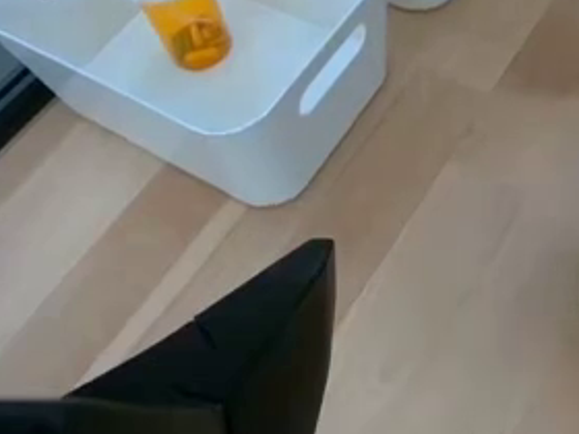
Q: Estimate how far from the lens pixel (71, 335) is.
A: 36.0 cm
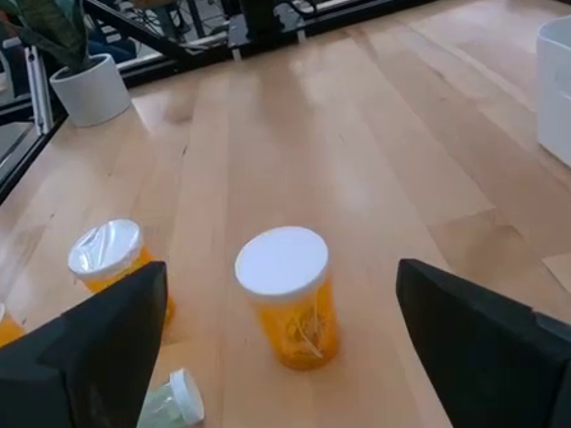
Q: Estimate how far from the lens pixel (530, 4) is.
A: 56.5 cm
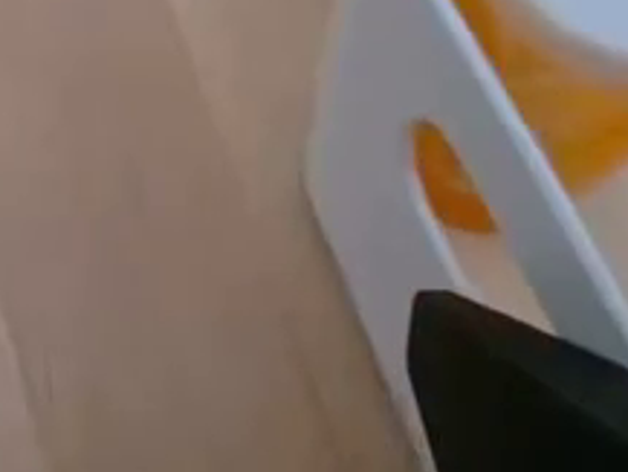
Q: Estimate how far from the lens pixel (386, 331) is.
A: 16.0 cm
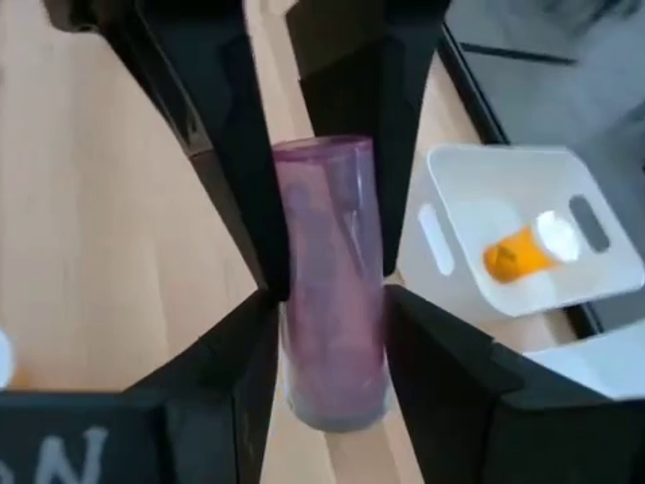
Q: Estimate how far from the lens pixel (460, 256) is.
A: 33.2 cm
